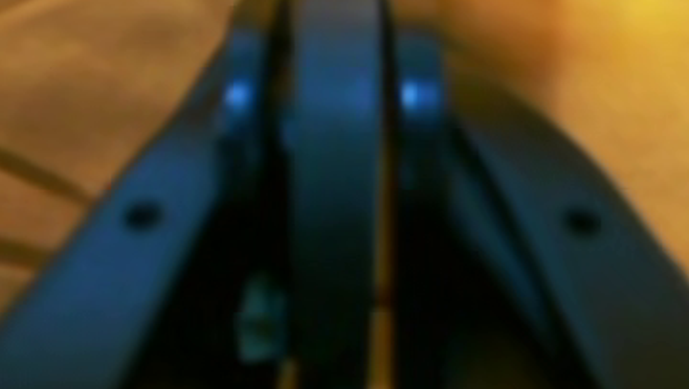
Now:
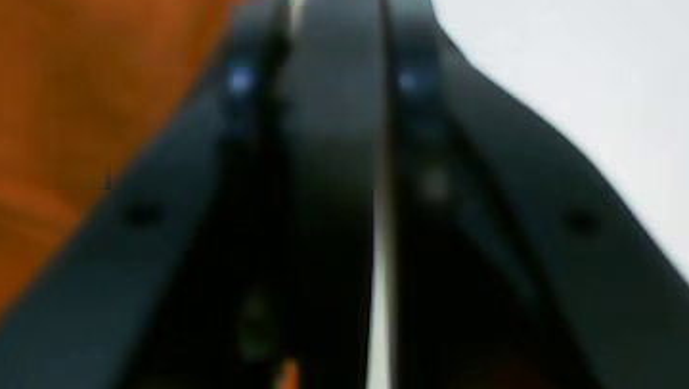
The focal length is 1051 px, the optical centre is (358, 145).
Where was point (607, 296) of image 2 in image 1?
on the gripper
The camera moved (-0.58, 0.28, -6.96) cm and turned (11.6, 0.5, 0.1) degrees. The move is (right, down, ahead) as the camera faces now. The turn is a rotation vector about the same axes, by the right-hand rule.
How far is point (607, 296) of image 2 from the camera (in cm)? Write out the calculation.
In image 1: it moves with the camera, so can't triangulate
Estimated depth ≈ 7.5 cm
